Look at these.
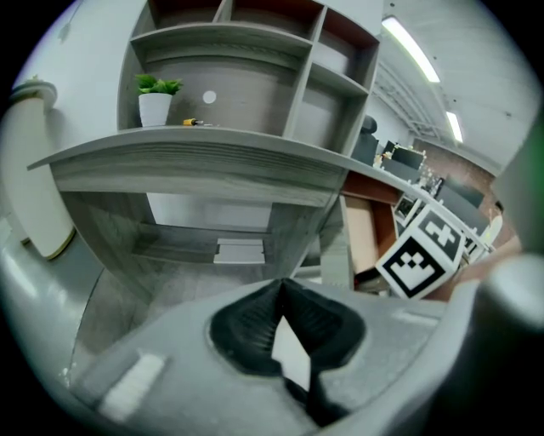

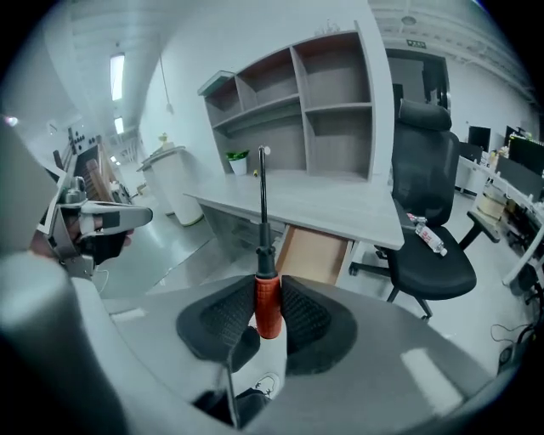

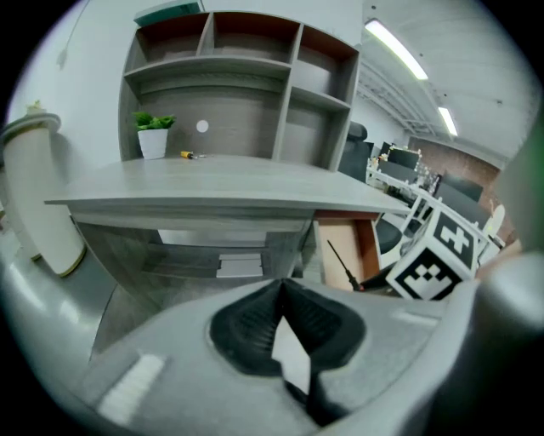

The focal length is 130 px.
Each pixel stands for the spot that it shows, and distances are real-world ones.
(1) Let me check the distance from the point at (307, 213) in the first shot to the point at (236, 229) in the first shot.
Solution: 46.3 cm
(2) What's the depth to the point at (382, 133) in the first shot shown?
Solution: 267.8 cm
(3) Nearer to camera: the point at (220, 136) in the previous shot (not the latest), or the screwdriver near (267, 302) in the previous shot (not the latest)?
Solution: The screwdriver near (267, 302) in the previous shot (not the latest)
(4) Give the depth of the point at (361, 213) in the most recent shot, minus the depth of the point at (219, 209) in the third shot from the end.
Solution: -31.0 cm
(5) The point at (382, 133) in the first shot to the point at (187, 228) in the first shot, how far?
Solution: 474.6 cm
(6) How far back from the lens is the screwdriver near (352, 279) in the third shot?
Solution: 20.3 cm
